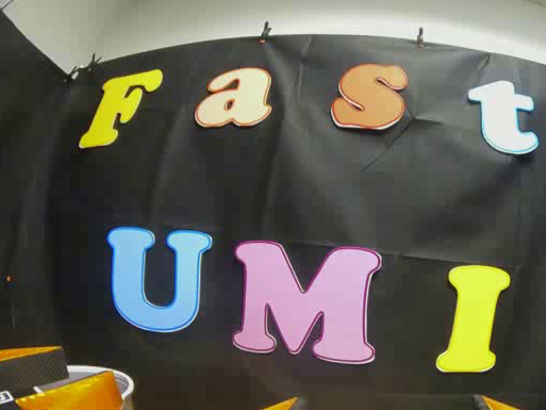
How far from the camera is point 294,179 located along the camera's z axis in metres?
0.775

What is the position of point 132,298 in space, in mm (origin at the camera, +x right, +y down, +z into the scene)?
(-392, 256, 834)

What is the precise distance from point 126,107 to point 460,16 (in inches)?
42.22

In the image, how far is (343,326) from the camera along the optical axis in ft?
2.286

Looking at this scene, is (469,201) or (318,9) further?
(318,9)

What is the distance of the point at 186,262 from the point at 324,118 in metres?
0.507

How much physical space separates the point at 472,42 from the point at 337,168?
2.113 ft

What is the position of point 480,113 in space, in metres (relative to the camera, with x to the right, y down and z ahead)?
(0.490, -0.283, 0.711)

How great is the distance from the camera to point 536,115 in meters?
0.669

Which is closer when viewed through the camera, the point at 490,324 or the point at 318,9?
the point at 490,324

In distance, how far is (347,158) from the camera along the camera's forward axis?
0.764 m

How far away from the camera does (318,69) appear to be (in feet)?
2.729

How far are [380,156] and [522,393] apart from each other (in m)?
0.775

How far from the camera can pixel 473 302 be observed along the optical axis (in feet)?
2.085

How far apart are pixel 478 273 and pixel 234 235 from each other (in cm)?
57.5

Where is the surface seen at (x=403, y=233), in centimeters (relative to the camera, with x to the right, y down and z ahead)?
(28.5, 6.9, 70.2)

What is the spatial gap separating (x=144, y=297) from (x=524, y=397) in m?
1.037

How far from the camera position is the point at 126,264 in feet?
2.799

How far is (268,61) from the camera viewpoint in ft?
2.825

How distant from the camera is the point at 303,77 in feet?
2.735

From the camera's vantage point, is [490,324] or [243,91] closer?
[490,324]
